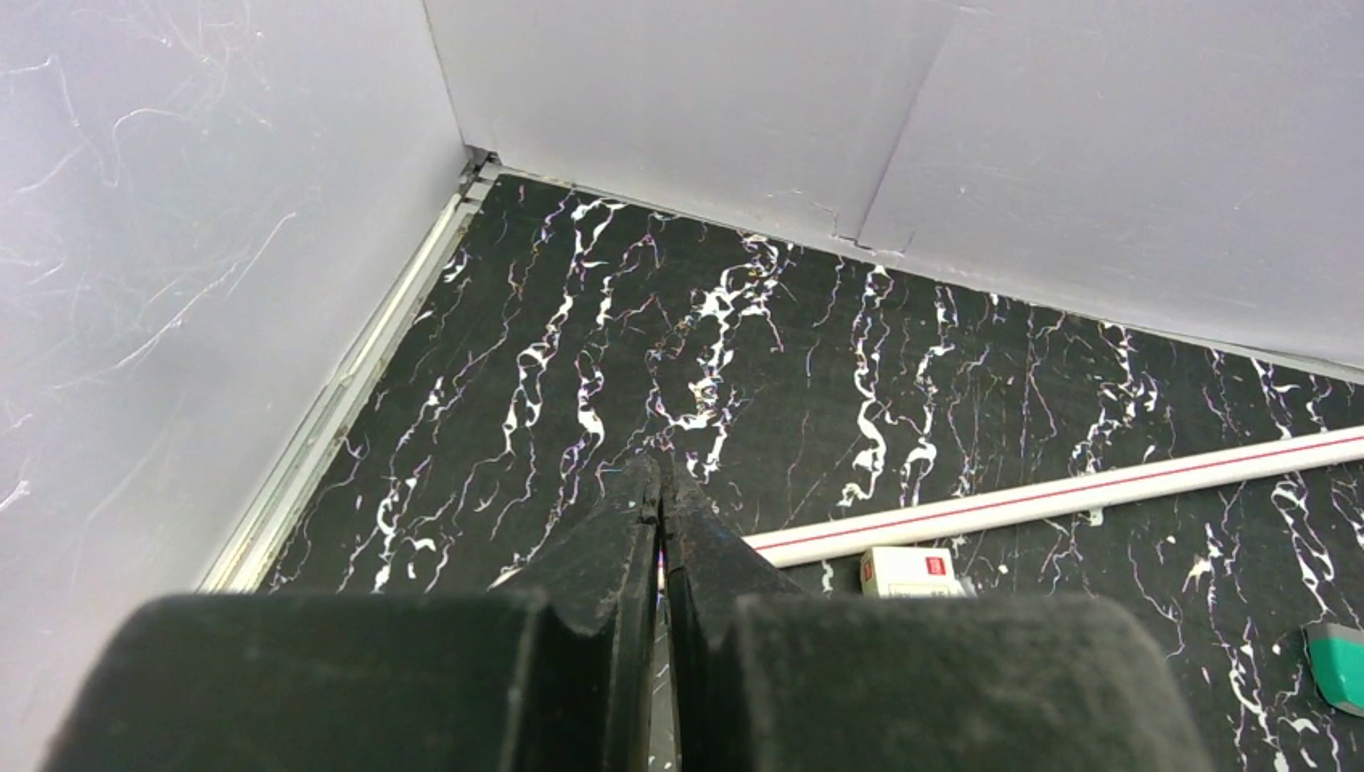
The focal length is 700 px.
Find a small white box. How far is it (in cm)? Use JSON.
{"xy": [906, 571], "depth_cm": 45.6}
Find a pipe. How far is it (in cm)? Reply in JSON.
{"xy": [991, 510], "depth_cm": 49.8}
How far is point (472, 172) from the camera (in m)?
0.70
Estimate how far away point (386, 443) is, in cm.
53.2
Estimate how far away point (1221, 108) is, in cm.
45.6
